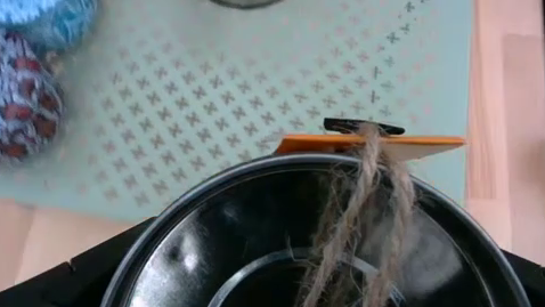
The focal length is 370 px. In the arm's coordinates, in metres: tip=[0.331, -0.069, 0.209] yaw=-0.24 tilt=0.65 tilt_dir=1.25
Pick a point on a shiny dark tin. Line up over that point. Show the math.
Shiny dark tin: at (303, 281)
Going straight down, the gripper lands at: (289, 234)
Error right in the image ≈ -0.002 m
Error up in the image ≈ -0.013 m
Image right, in the arm's axes = (cos(yaw), sin(yaw)) = (cos(-0.24), sin(-0.24)) = (0.971, -0.238)
Image up, in the arm's axes = (-sin(yaw), cos(yaw)) = (0.238, 0.971)
Move = error right × image right + error up × image up = -0.002 × (0.971, -0.238) + (-0.013) × (0.238, 0.971) = (-0.005, -0.012) m
Target = tip + move = (0.331, -0.069) + (-0.005, -0.012) = (0.326, -0.081) m
Length of the move = √((-0.005)² + (-0.012)²) = 0.013 m
Already lined up (within 0.02 m)? 0.013 < 0.02, so yes
